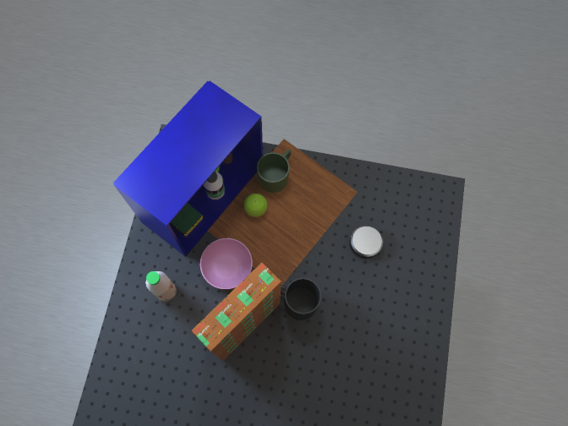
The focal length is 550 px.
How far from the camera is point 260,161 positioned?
4.863 ft

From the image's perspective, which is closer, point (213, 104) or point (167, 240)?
point (213, 104)

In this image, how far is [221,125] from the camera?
127.7 centimetres

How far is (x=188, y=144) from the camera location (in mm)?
1259

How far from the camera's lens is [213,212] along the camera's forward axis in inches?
58.94

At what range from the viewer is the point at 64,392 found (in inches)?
81.85

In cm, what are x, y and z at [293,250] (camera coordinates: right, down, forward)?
(2.6, 10.1, 147.5)

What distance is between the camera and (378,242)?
145.2 centimetres

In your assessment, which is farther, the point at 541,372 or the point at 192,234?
the point at 541,372

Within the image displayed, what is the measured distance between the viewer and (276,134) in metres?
2.445

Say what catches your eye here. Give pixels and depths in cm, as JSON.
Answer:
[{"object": "bottle", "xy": [161, 286], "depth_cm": 130.2}, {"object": "bowl", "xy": [226, 263], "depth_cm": 145.6}, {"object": "can", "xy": [366, 242], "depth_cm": 145.1}, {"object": "box", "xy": [240, 312], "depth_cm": 113.0}]

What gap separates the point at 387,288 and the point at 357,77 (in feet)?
4.507

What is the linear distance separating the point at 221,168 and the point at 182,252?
26.9cm

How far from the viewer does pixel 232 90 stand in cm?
251.2

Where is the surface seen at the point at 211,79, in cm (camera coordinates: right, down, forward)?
(-33.3, -61.7, 253.0)

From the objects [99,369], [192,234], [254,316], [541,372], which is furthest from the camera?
[541,372]

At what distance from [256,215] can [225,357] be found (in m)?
0.375

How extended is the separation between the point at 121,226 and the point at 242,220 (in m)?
0.978
